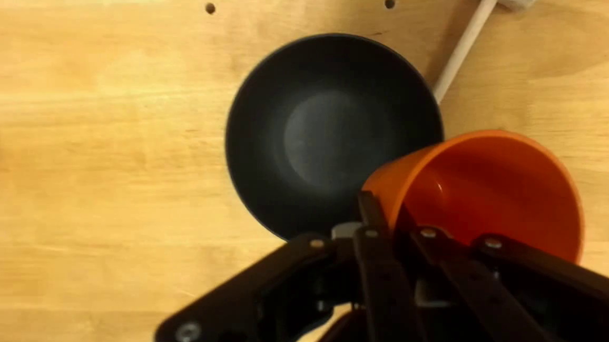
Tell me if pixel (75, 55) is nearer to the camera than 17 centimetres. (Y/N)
N
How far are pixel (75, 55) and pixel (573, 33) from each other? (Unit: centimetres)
45.3 centimetres
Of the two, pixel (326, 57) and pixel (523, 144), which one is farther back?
pixel (326, 57)
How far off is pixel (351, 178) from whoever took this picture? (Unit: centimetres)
37.0 centimetres
